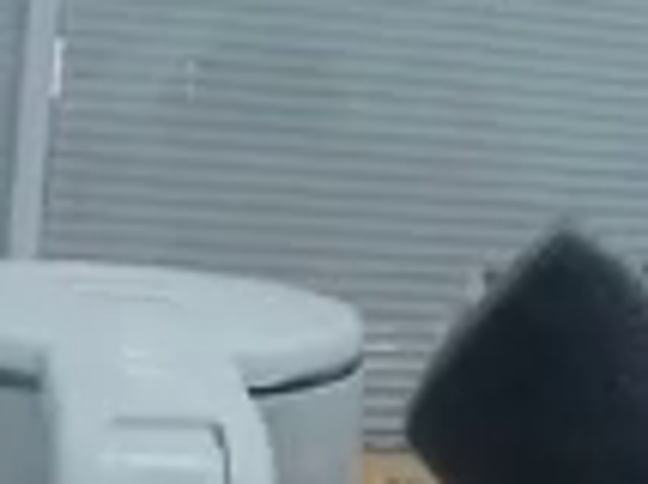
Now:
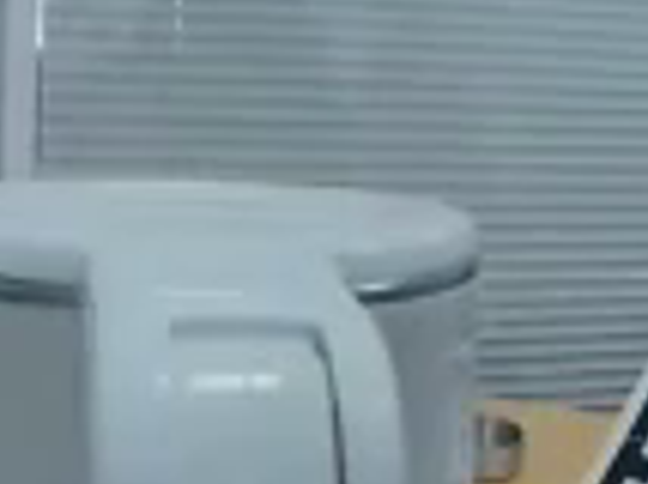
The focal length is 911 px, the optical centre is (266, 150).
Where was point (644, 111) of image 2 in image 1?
out of view
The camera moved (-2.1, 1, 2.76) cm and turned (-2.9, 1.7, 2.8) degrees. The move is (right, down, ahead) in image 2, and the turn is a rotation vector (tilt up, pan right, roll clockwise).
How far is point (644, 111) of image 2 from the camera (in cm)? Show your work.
In image 1: out of view, so can't triangulate
Estimated depth ≈ 106.4 cm
